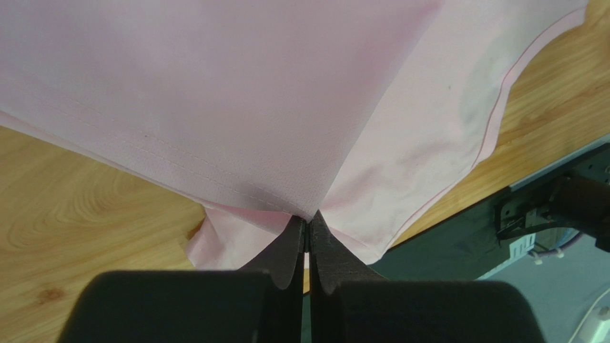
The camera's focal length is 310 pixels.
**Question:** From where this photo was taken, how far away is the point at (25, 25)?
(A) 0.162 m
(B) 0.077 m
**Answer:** A

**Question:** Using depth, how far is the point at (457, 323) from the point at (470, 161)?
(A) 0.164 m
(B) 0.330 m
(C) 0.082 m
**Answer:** B

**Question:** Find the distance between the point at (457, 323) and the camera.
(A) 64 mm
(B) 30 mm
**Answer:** B

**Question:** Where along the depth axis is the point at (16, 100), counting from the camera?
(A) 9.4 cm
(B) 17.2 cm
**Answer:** B

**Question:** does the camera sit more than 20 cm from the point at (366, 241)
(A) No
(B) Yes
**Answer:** B

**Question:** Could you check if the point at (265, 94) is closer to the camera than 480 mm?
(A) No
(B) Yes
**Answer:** B

